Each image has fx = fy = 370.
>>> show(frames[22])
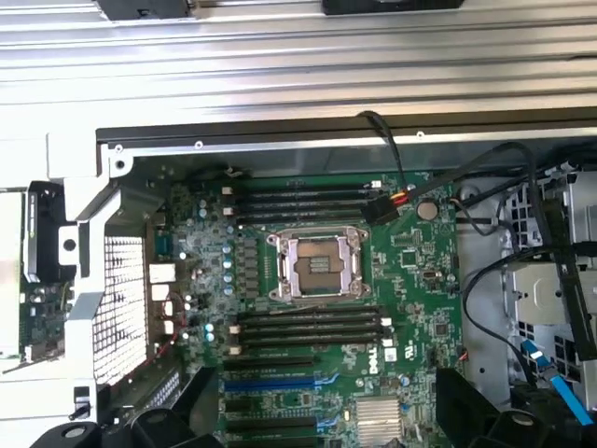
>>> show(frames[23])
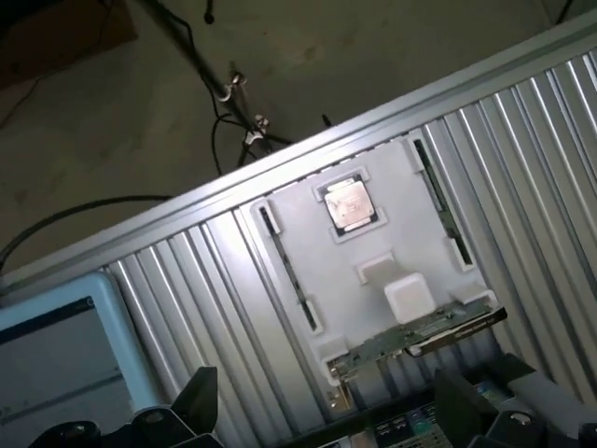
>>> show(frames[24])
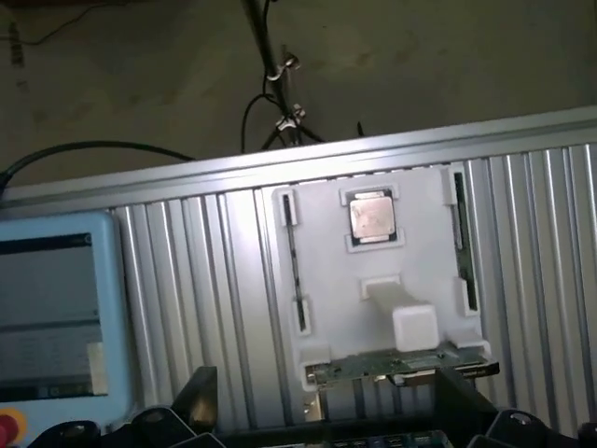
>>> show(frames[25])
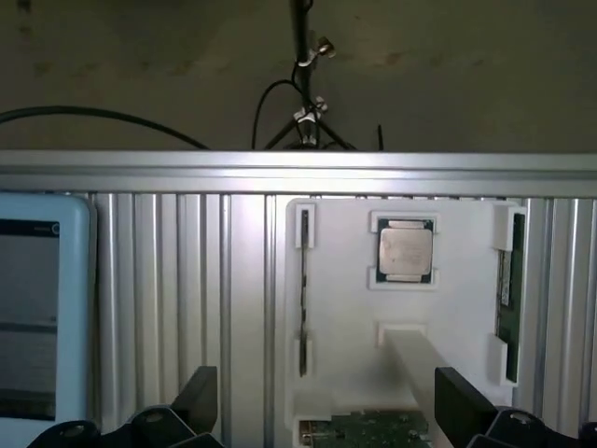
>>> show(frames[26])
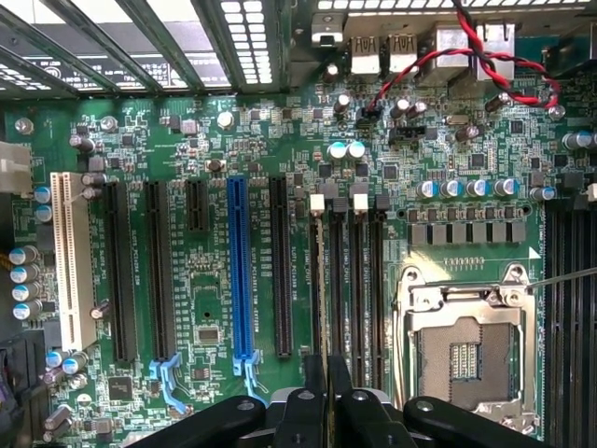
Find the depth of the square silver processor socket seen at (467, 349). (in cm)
19.3 centimeters

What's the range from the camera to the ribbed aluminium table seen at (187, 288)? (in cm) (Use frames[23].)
40.4 centimeters

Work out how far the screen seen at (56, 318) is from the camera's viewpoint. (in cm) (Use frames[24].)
36.7 centimeters

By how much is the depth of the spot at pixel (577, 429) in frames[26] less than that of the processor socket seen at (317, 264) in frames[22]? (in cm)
17.7 centimeters

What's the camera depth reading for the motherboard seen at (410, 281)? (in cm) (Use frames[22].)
37.5 centimeters

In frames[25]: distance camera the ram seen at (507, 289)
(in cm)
29.4 centimeters

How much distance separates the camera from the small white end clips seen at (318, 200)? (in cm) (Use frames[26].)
17.1 centimeters

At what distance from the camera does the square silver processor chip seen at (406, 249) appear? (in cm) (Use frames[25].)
29.9 centimeters

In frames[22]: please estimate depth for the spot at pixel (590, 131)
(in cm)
23.1 centimeters

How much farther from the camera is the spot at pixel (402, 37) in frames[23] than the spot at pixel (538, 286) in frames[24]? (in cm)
85.1 centimeters

